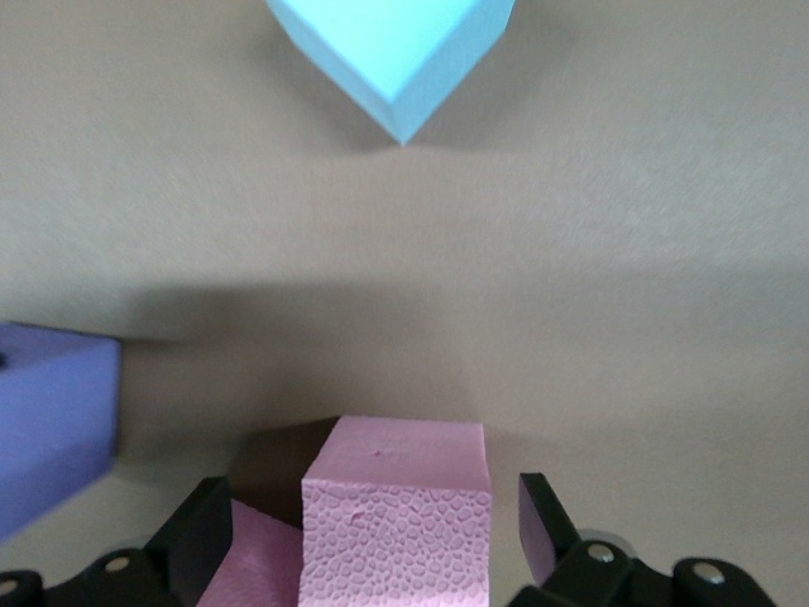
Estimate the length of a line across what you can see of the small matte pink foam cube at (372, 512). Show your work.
Physical span ≈ 5.5 cm
Edges: (303, 511), (489, 516)
Apparent span = sqrt((489 - 303)^2 + (516 - 511)^2) = 186 px
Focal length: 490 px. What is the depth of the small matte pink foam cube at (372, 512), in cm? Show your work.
Depth = focal length * physical span / apparent span = 490 * 5.5 / 186 = 14.5 cm
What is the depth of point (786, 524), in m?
0.201
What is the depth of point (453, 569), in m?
0.145
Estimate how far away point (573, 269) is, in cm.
19.6
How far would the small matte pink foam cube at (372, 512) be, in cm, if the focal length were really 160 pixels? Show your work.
Depth = focal length * physical span / apparent span = 160 * 5.5 / 186 = 4.7 cm
